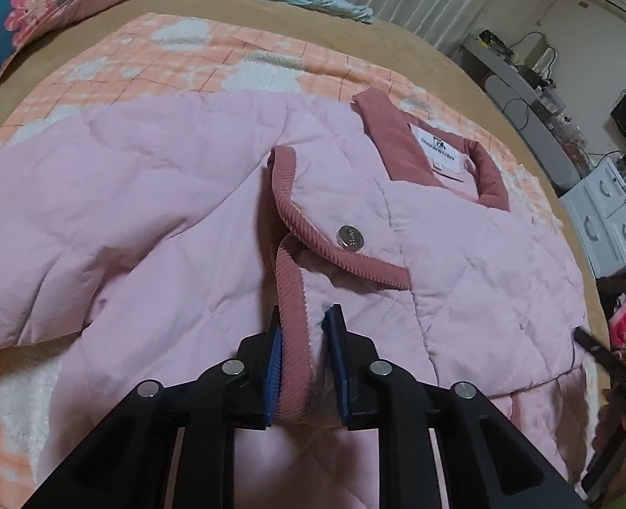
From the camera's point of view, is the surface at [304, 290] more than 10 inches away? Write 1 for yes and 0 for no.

0

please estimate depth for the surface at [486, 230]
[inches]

7.6 inches.

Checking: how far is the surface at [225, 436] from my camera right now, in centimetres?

I'd estimate 5.4 centimetres.

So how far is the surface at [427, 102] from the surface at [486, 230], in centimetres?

They're about 34.2 centimetres apart.

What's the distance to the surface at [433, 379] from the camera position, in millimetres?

Around 121 millimetres.

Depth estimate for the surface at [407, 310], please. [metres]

0.136 metres from the camera.

